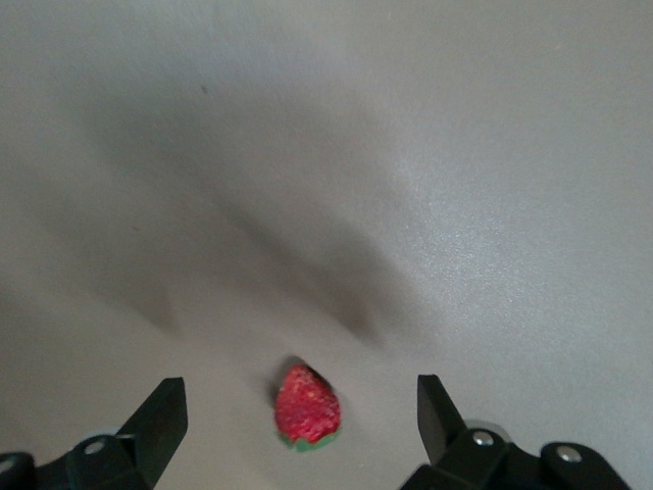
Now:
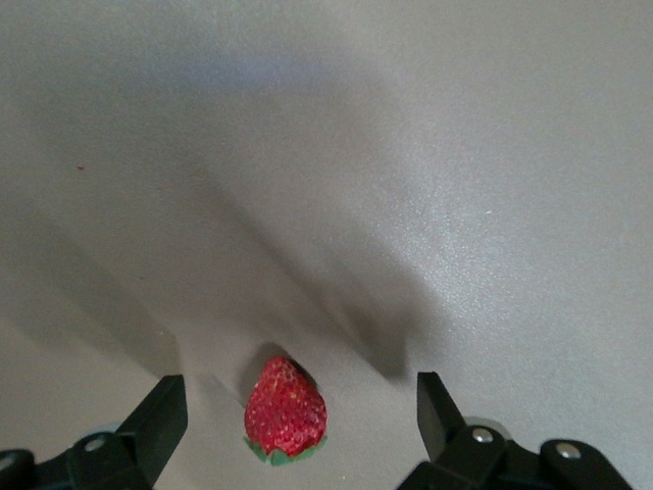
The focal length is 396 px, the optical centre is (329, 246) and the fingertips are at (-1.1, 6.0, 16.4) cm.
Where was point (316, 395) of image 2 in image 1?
[330, 395]
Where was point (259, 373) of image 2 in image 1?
[283, 378]
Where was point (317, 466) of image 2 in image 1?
[336, 453]
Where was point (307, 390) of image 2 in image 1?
[322, 390]
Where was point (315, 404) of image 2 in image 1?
[330, 401]
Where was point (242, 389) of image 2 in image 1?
[269, 391]
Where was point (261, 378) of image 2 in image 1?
[285, 383]
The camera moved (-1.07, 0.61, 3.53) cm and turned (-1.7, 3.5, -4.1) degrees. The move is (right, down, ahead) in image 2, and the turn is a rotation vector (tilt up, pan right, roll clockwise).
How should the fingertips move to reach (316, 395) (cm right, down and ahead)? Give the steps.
Same point in image 1: (330, 395)
Lens distortion: small
With the camera's turn undone = (330, 395) rotated by (1.7, -3.5, 4.1) degrees = (296, 381)
Disparity in x = 296 - 316 = -20 px
Pixels from centre = 296 - 329 = -33 px
Depth = (focal length * move right - pixels from centre * move ahead) / disparity = (396 * (-1.07) - (-33) * 3.53) / (-20) = (-423.72 - (-116.49)) / (-20) = -307.23 / (-20) = 15.4 cm
Right of the camera = (x - centre x) * depth / focal length = (316 - 329) * 15.4 / 396 = -0.5 cm
Down from the camera = (y - centre y) * depth / focal length = (395 - 246) * 15.4 / 396 = 5.8 cm
Offset = (right, down, depth) - fingertips = (-0.5, 5.8, 15.4) - (-1.1, 6.0, 16.4) = (0.6, -0.2, -1.0) cm
Would the fingertips close on that exact spot? yes
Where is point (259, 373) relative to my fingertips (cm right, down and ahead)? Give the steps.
Same point in image 1: (283, 378)
Lens distortion: small
With the camera's turn undone = (283, 378) rotated by (1.7, -3.5, 4.1) degrees = (250, 362)
Disparity in y = 362 - 373 = -11 px
Pixels from centre = 362 - 246 = 116 px
Depth = (focal length * move down - pixels from centre * move ahead) / disparity = (396 * 0.61 - 116 * 3.53) / (-11) = (241.56 - 409.48) / (-11) = -167.92 / (-11) = 15.3 cm
Right of the camera = (x - centre x) * depth / focal length = (259 - 329) * 15.3 / 396 = -2.7 cm
Down from the camera = (y - centre y) * depth / focal length = (373 - 246) * 15.3 / 396 = 4.9 cm
Offset = (right, down, depth) - fingertips = (-2.7, 4.9, 15.3) - (-1.1, 6.0, 16.4) = (-1.6, -1.1, -1.1) cm
Would the fingertips close on that exact spot? maybe
